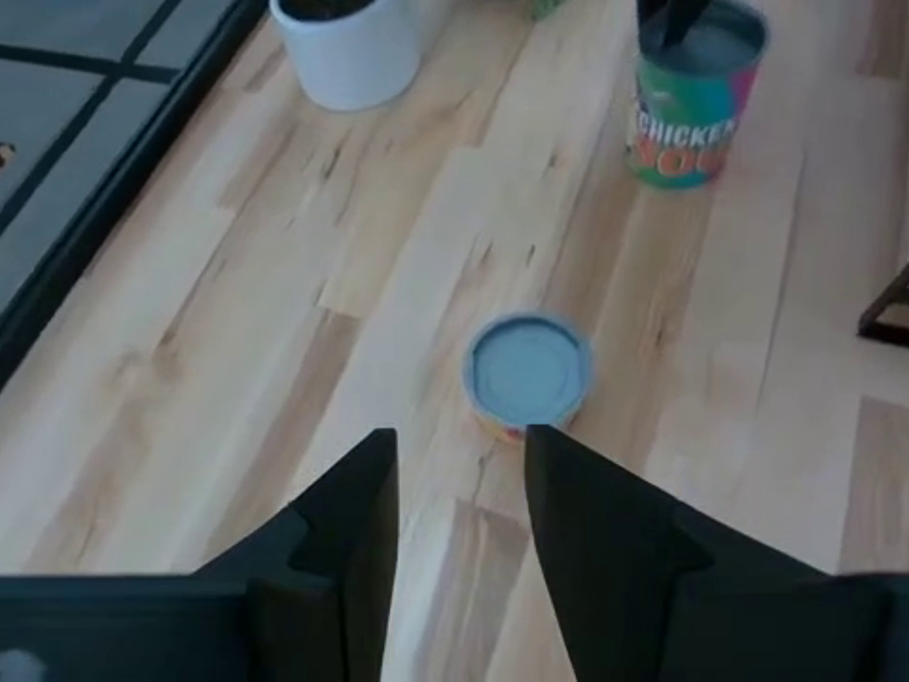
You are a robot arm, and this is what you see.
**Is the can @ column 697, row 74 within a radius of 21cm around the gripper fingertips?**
Nope

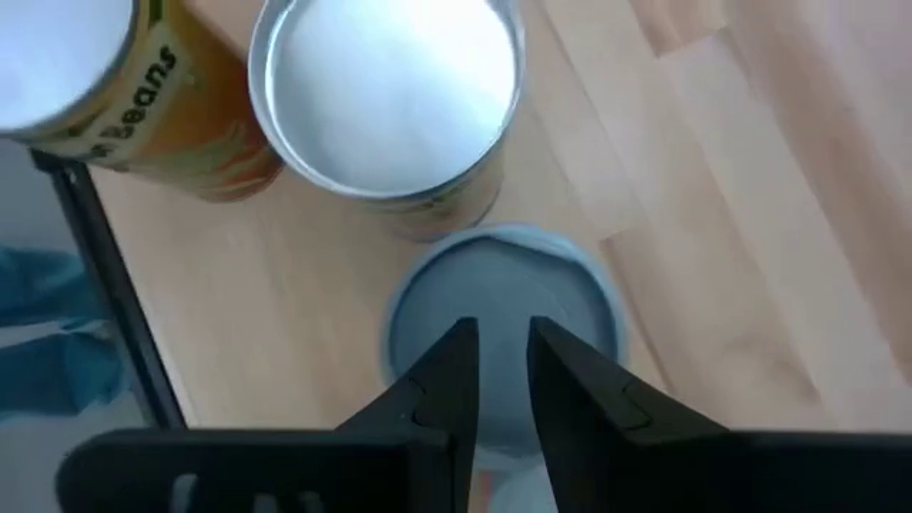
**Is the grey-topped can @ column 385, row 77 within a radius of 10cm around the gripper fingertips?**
Yep

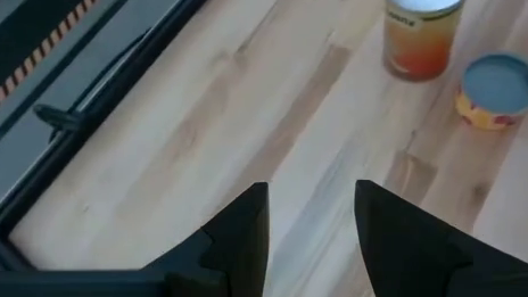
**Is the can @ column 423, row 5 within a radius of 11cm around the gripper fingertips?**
Nope

